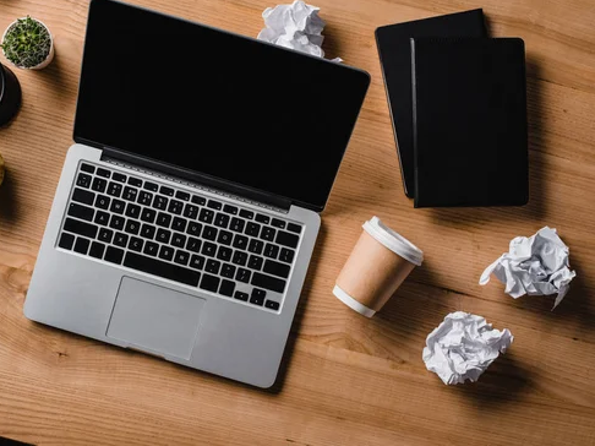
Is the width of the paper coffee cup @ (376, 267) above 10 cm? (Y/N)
N
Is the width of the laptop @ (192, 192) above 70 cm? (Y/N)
N
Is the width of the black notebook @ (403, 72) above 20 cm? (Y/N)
N
